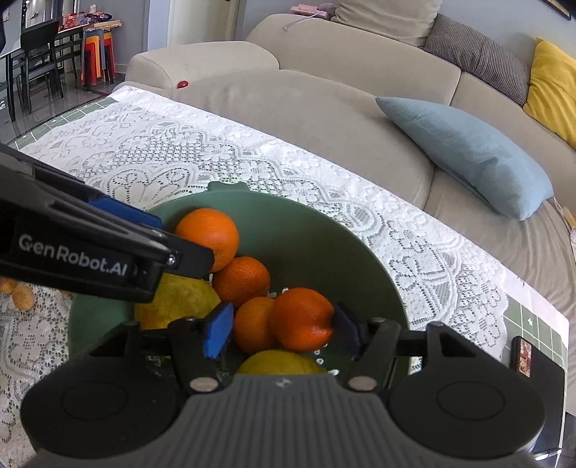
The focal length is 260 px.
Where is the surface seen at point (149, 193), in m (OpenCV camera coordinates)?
(-0.169, -0.062, 0.306)

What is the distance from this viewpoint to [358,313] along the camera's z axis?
18.0 cm

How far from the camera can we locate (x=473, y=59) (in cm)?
68.0

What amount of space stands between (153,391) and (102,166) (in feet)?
1.331

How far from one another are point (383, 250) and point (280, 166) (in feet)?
0.633

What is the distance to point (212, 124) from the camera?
1.529ft

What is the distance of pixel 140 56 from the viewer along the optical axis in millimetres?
675

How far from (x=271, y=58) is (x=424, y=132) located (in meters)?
0.850

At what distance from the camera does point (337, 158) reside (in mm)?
455

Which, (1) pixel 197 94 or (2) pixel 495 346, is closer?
(2) pixel 495 346

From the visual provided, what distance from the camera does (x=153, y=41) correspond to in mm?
1627

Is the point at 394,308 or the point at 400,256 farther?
the point at 400,256

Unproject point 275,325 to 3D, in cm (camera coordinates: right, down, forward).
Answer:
(-0.5, 4.7, 14.8)

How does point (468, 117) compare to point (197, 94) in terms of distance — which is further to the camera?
point (197, 94)

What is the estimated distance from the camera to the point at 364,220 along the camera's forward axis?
337mm

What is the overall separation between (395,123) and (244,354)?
24.52 inches

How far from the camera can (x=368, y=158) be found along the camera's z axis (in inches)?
18.73

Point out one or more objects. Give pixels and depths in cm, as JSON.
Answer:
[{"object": "orange", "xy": [300, 318], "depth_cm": 13.9}, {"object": "green bowl", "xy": [324, 230], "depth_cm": 19.8}]
